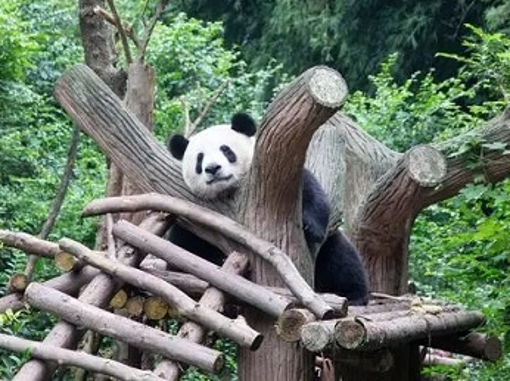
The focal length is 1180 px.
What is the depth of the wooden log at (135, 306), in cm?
573.0
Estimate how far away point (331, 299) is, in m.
5.418
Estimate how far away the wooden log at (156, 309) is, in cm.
564.5
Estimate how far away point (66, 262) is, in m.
5.746
